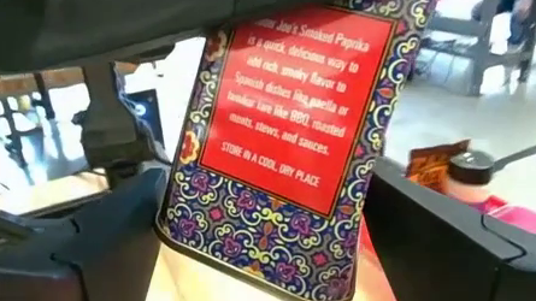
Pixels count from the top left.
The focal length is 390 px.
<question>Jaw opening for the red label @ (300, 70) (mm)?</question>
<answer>30</answer>
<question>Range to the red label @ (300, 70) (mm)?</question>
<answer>79</answer>
